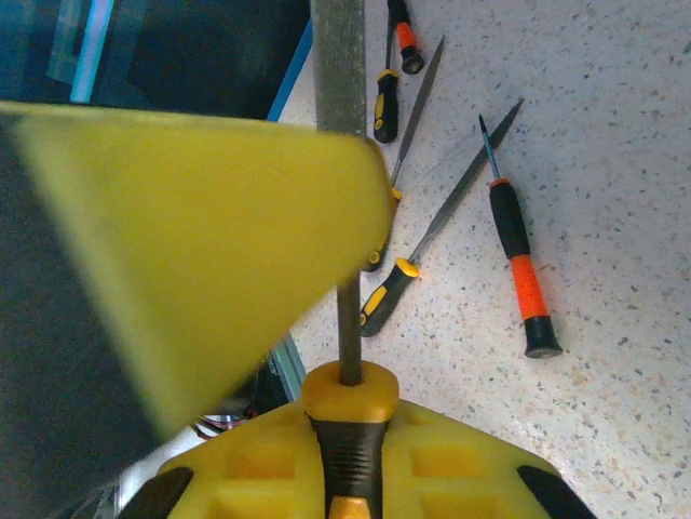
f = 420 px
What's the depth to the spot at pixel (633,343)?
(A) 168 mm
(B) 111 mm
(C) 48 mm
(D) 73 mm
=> (A)
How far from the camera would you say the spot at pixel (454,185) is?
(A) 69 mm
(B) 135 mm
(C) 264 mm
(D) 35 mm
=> (C)
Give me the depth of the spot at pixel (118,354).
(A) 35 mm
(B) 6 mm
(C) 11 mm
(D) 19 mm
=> (A)
